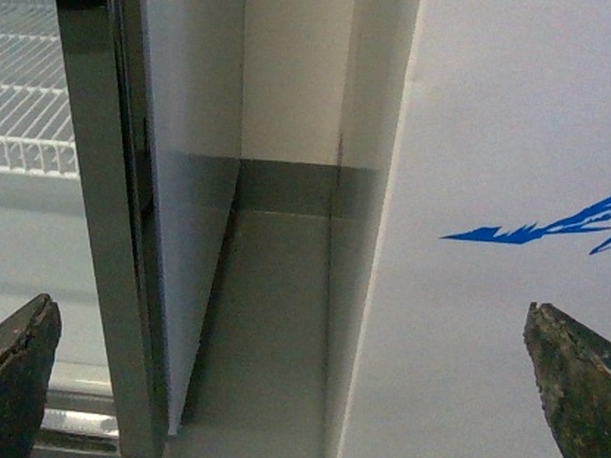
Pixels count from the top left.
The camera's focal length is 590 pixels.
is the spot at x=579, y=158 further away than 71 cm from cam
no

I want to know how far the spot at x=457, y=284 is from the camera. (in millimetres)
365 mm

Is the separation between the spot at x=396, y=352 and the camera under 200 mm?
no

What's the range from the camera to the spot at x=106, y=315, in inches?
16.5 in

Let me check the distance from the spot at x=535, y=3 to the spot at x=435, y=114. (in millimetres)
64 mm

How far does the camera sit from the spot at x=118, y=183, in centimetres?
34.9 cm

